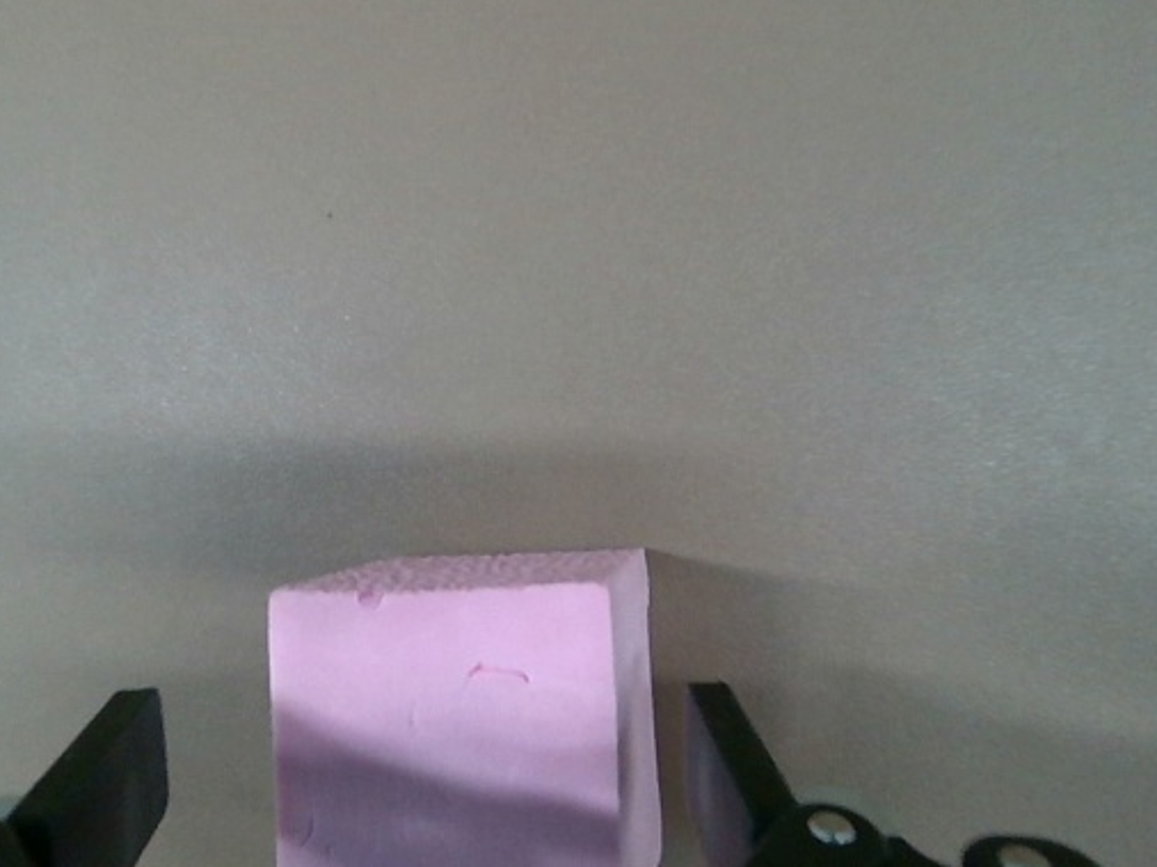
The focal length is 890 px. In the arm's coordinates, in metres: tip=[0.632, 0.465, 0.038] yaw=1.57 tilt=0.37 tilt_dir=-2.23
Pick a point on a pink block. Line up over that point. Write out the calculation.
Pink block: pixel (463, 698)
Where the gripper would land: (427, 698)
Offset right in the picture ≈ 0.014 m
Offset up in the picture ≈ 0.006 m
Picture right, in the arm's axes = (cos(yaw), sin(yaw)) = (cos(1.57), sin(1.57)) = (0.001, 1.000)
Picture up, in the arm's axes = (-sin(yaw), cos(yaw)) = (-1.000, 0.001)
Move = offset right · picture right + offset up · picture up = 0.014 · (0.001, 1.000) + 0.006 · (-1.000, 0.001) = (-0.006, 0.014) m
Target = tip + move = (0.632, 0.465) + (-0.006, 0.014) = (0.626, 0.479) m
Length of the move = √((-0.006)² + 0.014²) = 0.015 m
Lined up before the move (within 0.02 m)? 0.015 < 0.02, so yes
